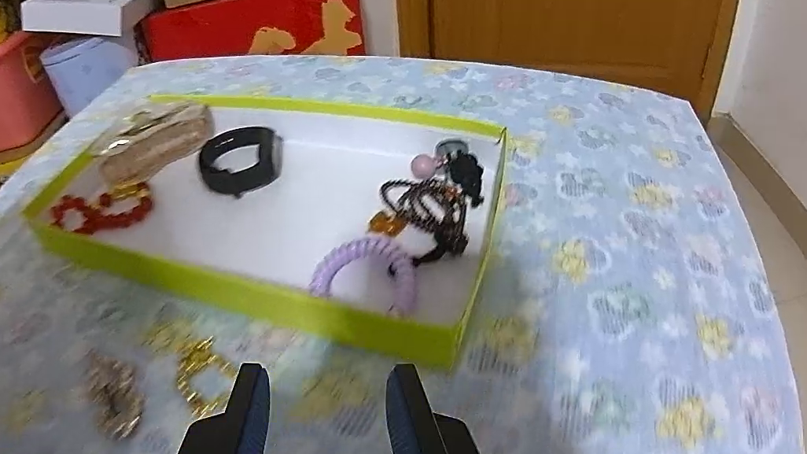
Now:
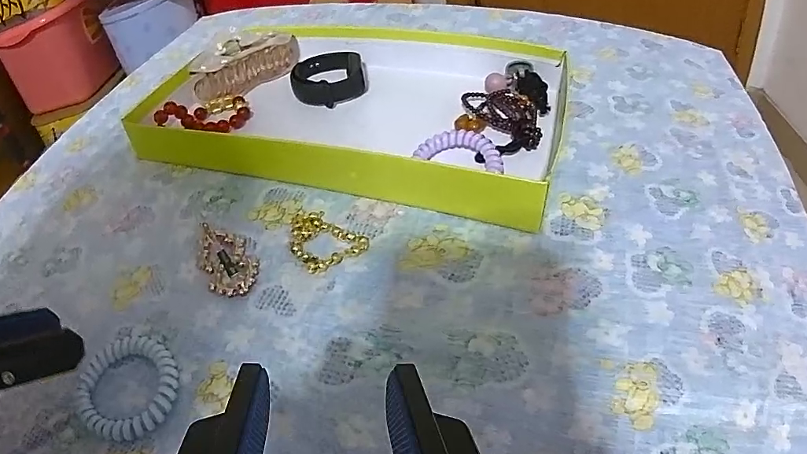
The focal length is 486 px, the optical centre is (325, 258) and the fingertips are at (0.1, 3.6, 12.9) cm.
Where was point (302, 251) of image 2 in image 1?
[188, 388]
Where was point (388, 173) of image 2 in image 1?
[279, 301]
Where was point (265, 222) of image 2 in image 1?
[154, 347]
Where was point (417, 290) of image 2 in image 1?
[308, 444]
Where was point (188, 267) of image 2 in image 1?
[77, 394]
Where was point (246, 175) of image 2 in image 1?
[142, 284]
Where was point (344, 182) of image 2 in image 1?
[237, 304]
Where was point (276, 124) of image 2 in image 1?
[177, 222]
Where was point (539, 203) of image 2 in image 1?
[451, 345]
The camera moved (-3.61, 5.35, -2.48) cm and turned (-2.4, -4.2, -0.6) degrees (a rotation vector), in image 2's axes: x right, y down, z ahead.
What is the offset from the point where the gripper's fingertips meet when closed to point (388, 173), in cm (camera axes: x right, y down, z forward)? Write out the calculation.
Match in image 1: (279, 301)
Lens distortion: small
With the camera's turn undone = (279, 301) rotated by (2.4, 4.2, 0.6) degrees = (315, 280)
Disparity in y = 280 - 173 = 107 px
Pixels from centre = 280 - 258 = 22 px
Depth = (focal length * move down - pixels from centre * move ahead) / disparity = (486 * 5.35 - 22 * (-2.48)) / 107 = (2600.1 - (-54.56)) / 107 = 2654.66 / 107 = 24.8 cm
Right of the camera = (x - centre x) * depth / focal length = (388 - 325) * 24.8 / 486 = 3.2 cm
Down from the camera = (y - centre y) * depth / focal length = (173 - 258) * 24.8 / 486 = -4.3 cm
From the fingertips = (right, down, depth) - fingertips = (3.2, -4.3, 24.8) - (0.1, 3.6, 12.9) = (3.1, -7.9, 11.9) cm
Would closing now pinch that exact spot? no
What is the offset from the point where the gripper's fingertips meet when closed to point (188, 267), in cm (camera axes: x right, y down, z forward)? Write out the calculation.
Match in image 1: (77, 394)
Lens distortion: too large to triangulate
Depth by eye ≈ 24.9 cm
Right of the camera ≈ -7.2 cm
Down from the camera ≈ 0.5 cm
From the fingertips = (right, down, depth) - fingertips = (-7.2, 0.5, 24.9) - (0.1, 3.6, 12.9) = (-7.3, -3.1, 12.0) cm
Would closing now pinch that exact spot? no
